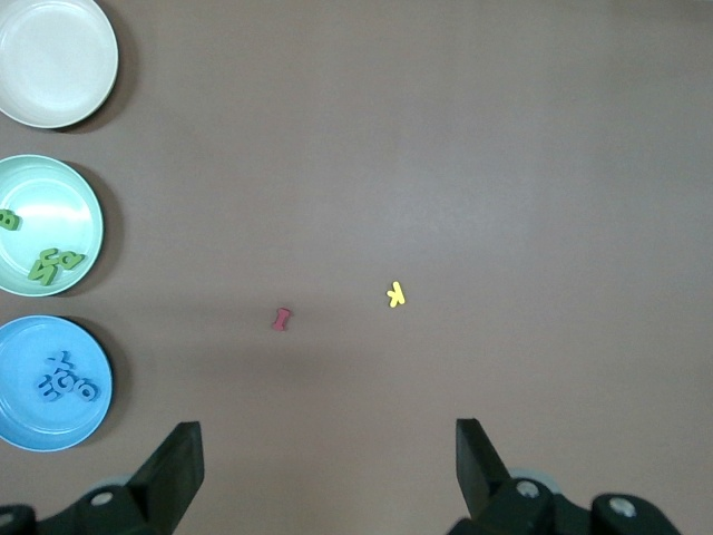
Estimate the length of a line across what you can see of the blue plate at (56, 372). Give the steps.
Real span ~ 19.1 cm
Edge pixels: (56, 318), (56, 449)
Span in the image = 449 - 318 = 131 px
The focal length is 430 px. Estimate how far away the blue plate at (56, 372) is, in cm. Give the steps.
Distance from the camera = focal length * real span / span in the image = 430 * 19.1 / 131 = 62.7 cm
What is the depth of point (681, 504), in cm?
63.4
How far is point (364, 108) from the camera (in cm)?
61.1
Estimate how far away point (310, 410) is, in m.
0.634
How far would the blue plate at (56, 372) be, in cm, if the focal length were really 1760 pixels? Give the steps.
Distance from the camera = focal length * real span / span in the image = 1760 * 19.1 / 131 = 256.6 cm
